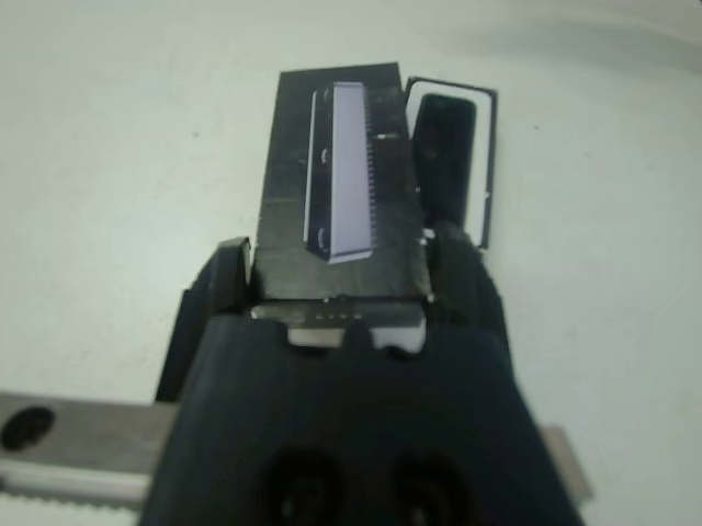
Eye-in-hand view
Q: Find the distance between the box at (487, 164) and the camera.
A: about 151mm
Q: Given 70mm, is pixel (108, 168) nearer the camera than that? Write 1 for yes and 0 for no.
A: 0
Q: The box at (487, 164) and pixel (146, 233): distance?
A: about 165mm
